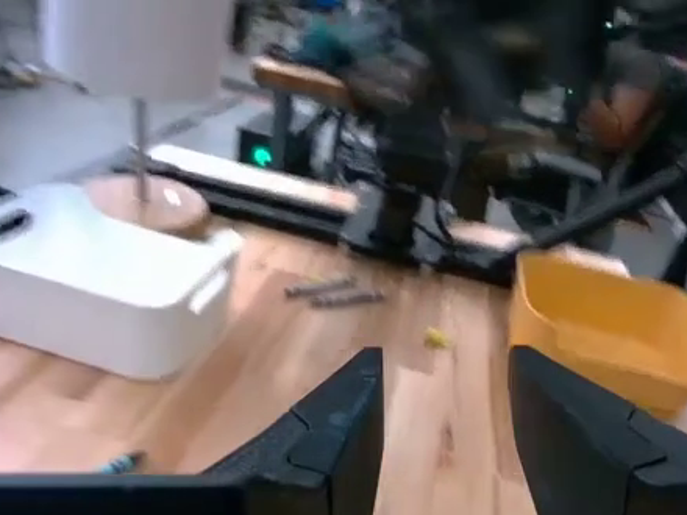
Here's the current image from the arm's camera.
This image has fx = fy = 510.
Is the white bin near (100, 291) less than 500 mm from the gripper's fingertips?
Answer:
yes
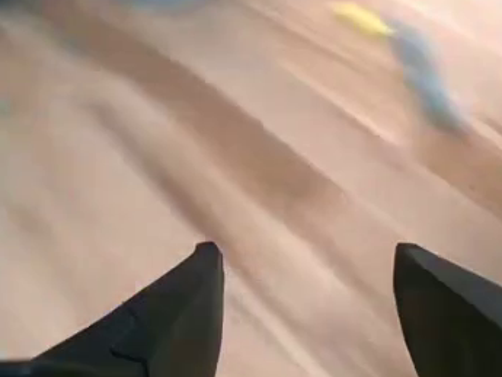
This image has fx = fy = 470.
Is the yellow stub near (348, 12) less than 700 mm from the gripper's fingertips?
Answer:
yes
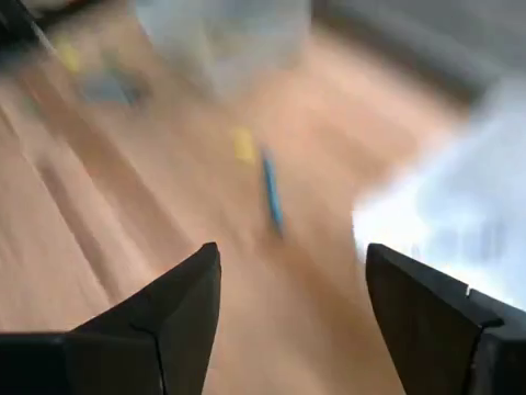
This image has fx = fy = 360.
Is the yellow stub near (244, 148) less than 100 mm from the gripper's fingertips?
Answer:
no
